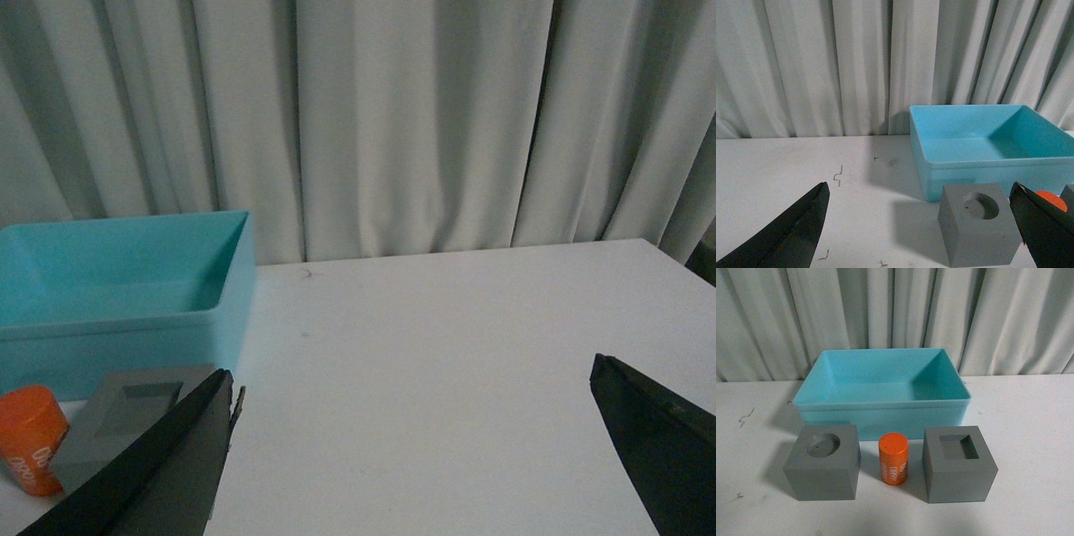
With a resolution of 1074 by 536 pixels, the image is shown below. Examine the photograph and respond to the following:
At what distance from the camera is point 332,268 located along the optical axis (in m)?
0.680

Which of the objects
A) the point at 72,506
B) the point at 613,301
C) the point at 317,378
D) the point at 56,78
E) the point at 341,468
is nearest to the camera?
the point at 72,506

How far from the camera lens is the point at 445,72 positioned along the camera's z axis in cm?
56.8

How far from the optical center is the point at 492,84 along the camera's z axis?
0.558 meters

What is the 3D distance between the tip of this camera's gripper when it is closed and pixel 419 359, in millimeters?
415

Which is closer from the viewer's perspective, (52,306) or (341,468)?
(341,468)

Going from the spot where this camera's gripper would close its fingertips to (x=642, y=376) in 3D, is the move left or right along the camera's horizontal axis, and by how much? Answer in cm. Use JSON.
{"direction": "right", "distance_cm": 4.9}

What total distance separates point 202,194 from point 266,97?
158 millimetres

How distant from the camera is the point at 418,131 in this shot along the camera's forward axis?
0.605m

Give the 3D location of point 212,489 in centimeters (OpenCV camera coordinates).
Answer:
(-2.9, 4.3, 8.8)

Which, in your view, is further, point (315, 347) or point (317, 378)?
point (315, 347)

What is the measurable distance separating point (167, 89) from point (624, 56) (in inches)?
22.68

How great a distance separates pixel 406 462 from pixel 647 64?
1.956 feet

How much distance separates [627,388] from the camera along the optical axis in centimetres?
8.8

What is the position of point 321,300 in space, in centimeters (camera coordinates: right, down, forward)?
(-5.0, 3.6, 60.8)

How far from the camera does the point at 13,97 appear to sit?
52.6 cm

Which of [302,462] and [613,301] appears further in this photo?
[613,301]

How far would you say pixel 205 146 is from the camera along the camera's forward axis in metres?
0.578

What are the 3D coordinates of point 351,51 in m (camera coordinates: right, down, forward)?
(-0.009, -0.263, 0.522)

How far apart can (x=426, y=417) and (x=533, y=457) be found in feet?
0.325

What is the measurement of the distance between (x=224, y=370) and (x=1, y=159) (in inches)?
25.34

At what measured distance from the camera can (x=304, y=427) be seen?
1.390 feet

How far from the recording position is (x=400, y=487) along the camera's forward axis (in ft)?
1.209

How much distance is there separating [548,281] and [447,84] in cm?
30.7

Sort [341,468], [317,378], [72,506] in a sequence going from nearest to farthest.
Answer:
[72,506] → [341,468] → [317,378]

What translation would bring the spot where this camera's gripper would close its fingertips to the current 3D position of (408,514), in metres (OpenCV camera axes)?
(0.031, 0.167, 0.247)

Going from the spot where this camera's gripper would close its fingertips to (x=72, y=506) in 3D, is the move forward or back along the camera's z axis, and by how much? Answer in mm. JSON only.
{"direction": "back", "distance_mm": 38}
